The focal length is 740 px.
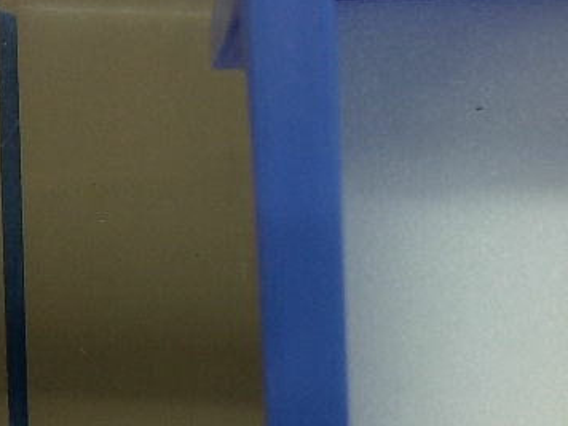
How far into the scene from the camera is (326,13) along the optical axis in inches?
3.85

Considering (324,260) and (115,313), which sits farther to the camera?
(115,313)

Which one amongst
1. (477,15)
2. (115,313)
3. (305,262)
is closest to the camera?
(305,262)

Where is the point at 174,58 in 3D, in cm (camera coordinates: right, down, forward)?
(-5.3, -7.4, 35.5)

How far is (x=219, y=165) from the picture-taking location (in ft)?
1.19

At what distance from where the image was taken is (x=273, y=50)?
0.10 metres

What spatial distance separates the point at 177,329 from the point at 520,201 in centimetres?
17.7

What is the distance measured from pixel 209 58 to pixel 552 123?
15.8cm

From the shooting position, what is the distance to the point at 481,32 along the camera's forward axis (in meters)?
0.30

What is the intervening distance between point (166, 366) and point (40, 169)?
0.12m

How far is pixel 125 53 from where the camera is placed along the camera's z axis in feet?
1.16

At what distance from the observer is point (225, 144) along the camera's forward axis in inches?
14.18

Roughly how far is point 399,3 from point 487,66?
44mm

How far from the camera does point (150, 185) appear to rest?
1.193ft

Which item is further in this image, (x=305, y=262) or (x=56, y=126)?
(x=56, y=126)

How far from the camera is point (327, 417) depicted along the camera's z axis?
106mm

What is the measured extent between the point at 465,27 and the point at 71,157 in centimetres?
19.4

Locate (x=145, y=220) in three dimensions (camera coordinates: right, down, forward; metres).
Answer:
(-0.069, 0.004, 0.366)

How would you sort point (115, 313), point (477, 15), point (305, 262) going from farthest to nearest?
point (115, 313) → point (477, 15) → point (305, 262)

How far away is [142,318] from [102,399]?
0.05m

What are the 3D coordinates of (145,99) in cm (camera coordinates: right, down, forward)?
(-6.7, -5.5, 35.8)

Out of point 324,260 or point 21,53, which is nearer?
point 324,260

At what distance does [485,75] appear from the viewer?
0.30 metres
